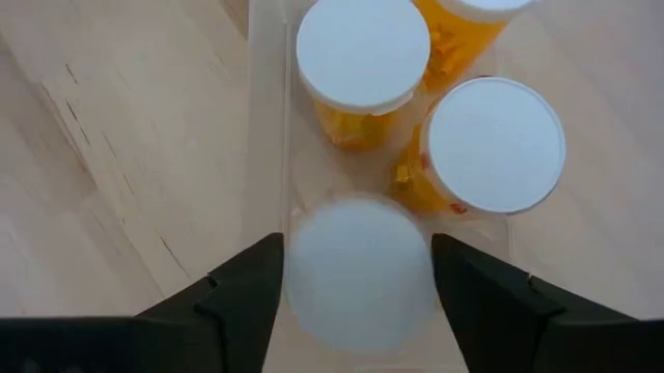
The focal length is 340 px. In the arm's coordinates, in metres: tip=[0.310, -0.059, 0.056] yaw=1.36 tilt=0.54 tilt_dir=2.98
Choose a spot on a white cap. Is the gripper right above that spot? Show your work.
White cap: at (358, 270)
Going straight down, the gripper lands at: (362, 245)
Error right in the picture ≈ -0.001 m
Error up in the picture ≈ -0.007 m
Picture right, in the arm's axes = (cos(yaw), sin(yaw)) = (cos(1.36), sin(1.36)) = (0.209, 0.978)
Picture up, in the arm's axes = (-sin(yaw), cos(yaw)) = (-0.978, 0.209)
Move = error right * picture right + error up * picture up = -0.001 * (0.209, 0.978) + (-0.007) * (-0.978, 0.209) = (0.007, -0.002) m
New position = tip + move = (0.310, -0.059) + (0.007, -0.002) = (0.317, -0.061) m
Length of the move = sqrt(0.007^2 + (-0.002)^2) = 0.007 m
Lined up (within 0.02 m)? 0.007 < 0.02, so yes
